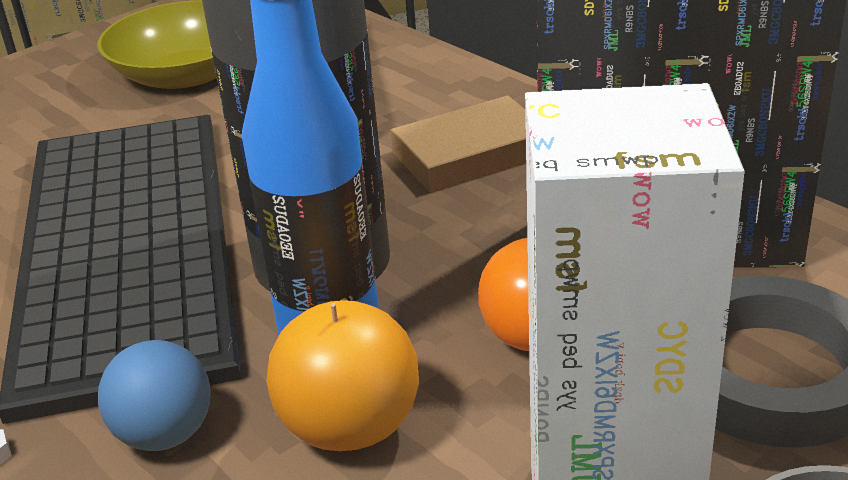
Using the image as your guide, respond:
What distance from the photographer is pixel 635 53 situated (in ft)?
1.98

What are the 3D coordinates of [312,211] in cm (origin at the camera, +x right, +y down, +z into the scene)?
(-5.7, -1.5, 57.2)

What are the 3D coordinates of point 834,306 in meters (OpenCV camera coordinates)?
(0.223, 0.036, 0.608)

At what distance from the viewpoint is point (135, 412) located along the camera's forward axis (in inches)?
21.72

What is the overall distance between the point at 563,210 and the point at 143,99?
0.60 metres

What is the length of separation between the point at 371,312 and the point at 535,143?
0.606 feet

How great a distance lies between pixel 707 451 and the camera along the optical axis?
1.507 feet

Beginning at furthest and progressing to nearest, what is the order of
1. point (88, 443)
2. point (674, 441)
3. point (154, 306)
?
point (154, 306)
point (88, 443)
point (674, 441)

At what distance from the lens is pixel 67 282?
0.69 m

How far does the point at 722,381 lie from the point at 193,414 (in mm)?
268

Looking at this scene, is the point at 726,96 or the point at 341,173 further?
the point at 726,96

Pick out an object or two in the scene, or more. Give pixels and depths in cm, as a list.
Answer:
- keyboard (118,263): 70.2 cm
- box (628,279): 40.9 cm

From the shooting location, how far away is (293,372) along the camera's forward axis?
0.54 metres

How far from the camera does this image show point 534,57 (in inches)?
49.05

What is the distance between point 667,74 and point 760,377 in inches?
6.74

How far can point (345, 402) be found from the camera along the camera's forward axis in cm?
53.4

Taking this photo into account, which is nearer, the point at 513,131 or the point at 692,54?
the point at 692,54

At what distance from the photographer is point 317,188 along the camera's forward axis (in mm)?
565
